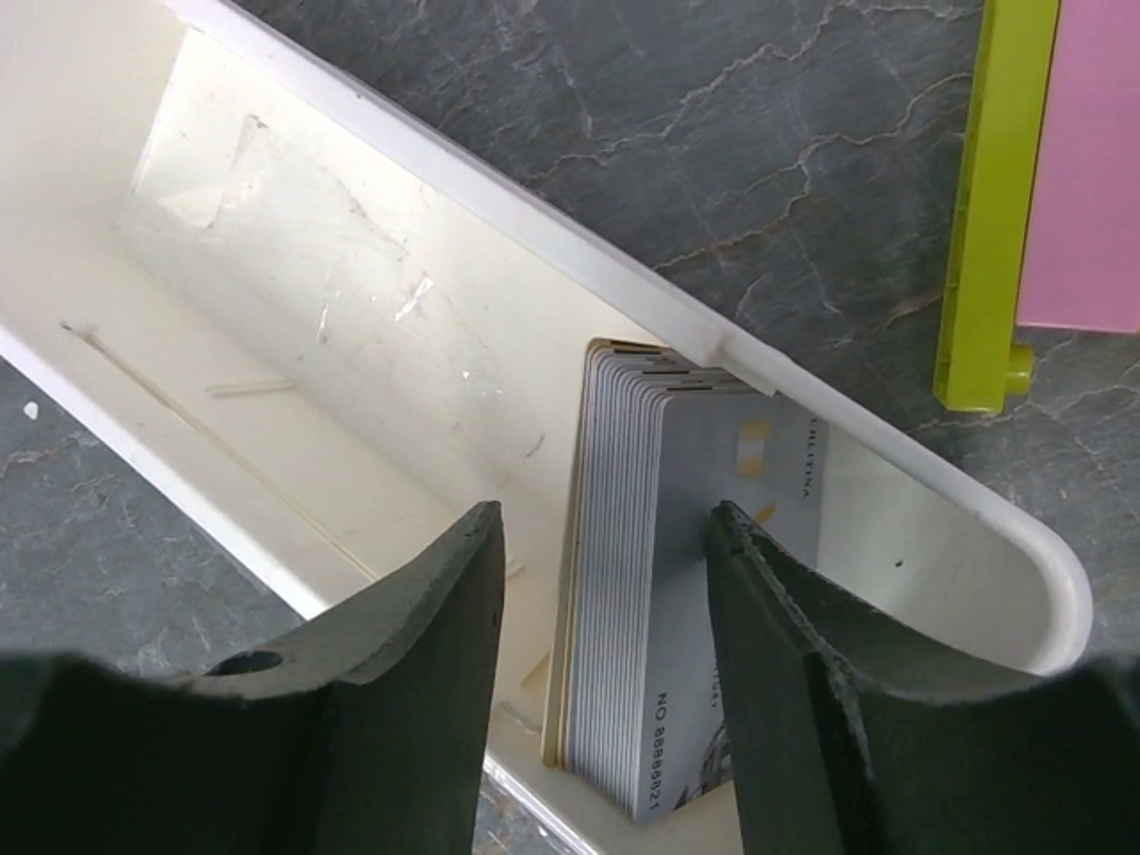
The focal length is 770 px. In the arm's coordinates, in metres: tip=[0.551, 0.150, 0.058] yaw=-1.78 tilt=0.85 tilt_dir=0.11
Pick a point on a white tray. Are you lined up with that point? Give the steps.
White tray: at (303, 307)
Spot straight below the gripper: (604, 516)
Offset right in the picture: about -0.108 m
Offset up in the picture: about 0.046 m
Picture right, in the arm's axes = (cos(yaw), sin(yaw)) = (cos(-1.78), sin(-1.78)) = (-0.208, -0.978)
Picture up, in the arm's axes = (-sin(yaw), cos(yaw)) = (0.978, -0.208)
Move = offset right * picture right + offset up * picture up = -0.108 * (-0.208, -0.978) + 0.046 * (0.978, -0.208) = (0.067, 0.096) m
Goal = tip + move = (0.551, 0.150) + (0.067, 0.096) = (0.618, 0.246) m
Distance to move = sqrt(0.067^2 + 0.096^2) = 0.117 m
Lined up (within 0.02 m)? 0.117 >= 0.02, so no
